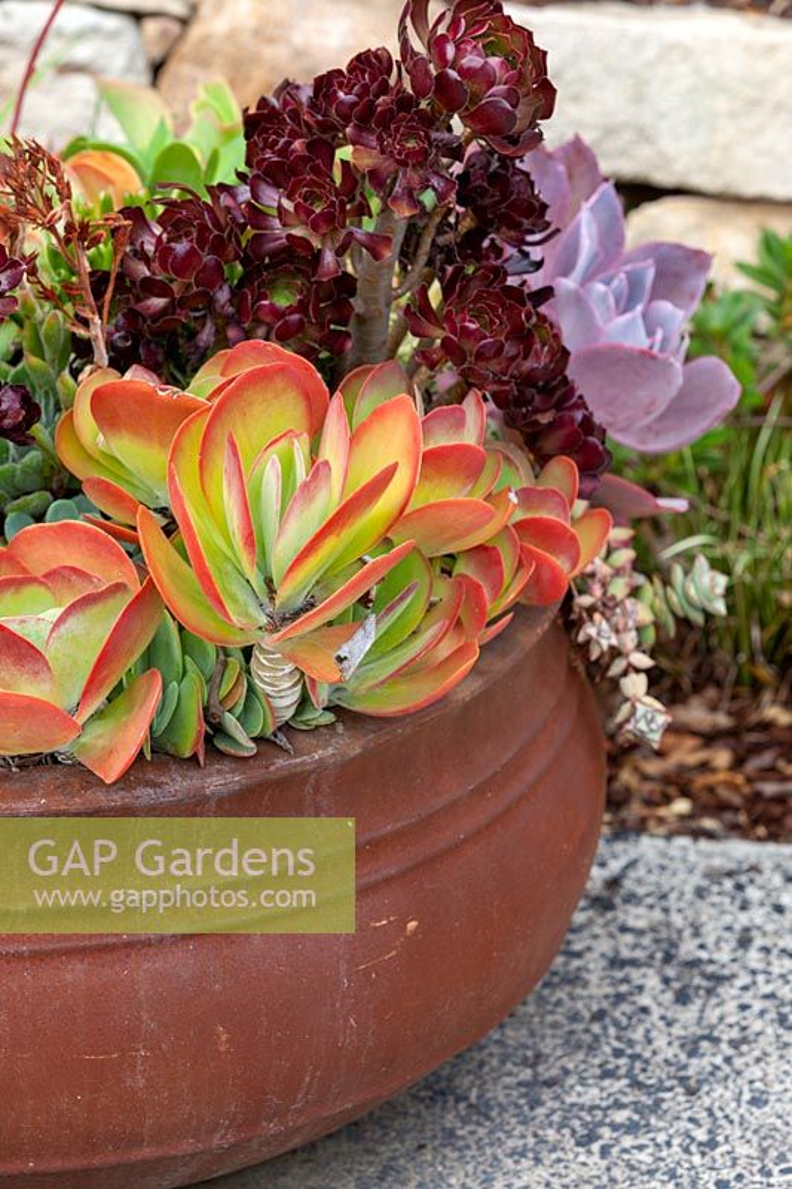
the pointed succulent leaf at 343,595 length estimate	0.08m
the aeonium stem at 376,296 physical width	0.02m
object width the orange and green succulent at 326,525	0.26m
